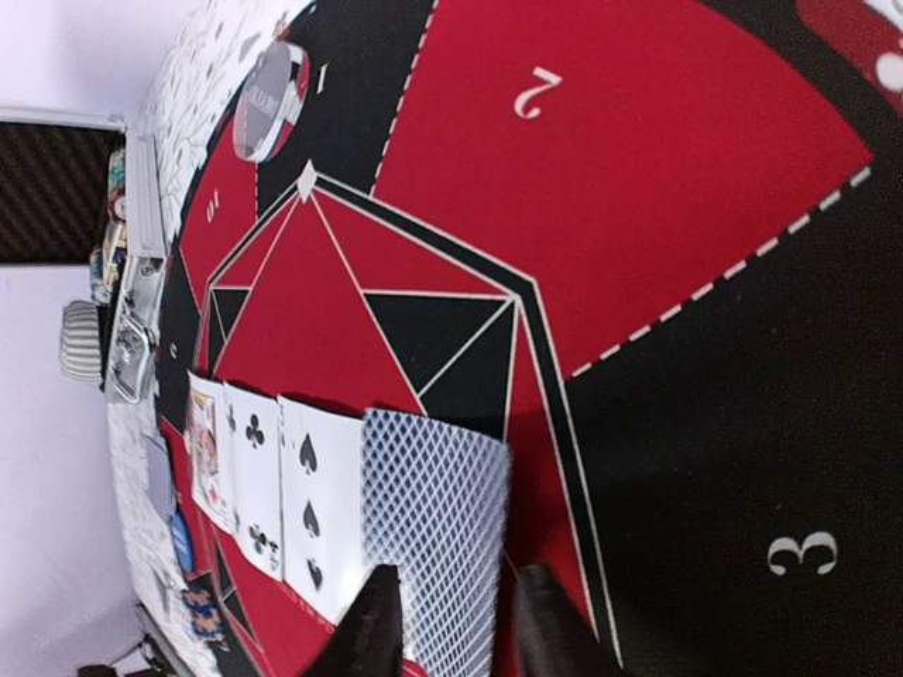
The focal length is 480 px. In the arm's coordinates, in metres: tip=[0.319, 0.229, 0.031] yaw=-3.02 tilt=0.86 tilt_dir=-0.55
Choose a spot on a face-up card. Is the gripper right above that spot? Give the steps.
Face-up card: at (320, 440)
Spot straight below the gripper: (517, 552)
Error right in the picture: about -0.076 m
Error up in the picture: about 0.021 m
Picture right, in the arm's axes = (cos(yaw), sin(yaw)) = (cos(-3.02), sin(-3.02)) = (-0.993, -0.121)
Picture up, in the arm's axes = (-sin(yaw), cos(yaw)) = (0.121, -0.993)
Move = error right * picture right + error up * picture up = -0.076 * (-0.993, -0.121) + 0.021 * (0.121, -0.993) = (0.078, -0.012) m
New position = tip + move = (0.319, 0.229) + (0.078, -0.012) = (0.397, 0.217) m
Length of the move = sqrt(0.078^2 + (-0.012)^2) = 0.079 m
Lined up (within 0.02 m)? 0.079 >= 0.02, so no
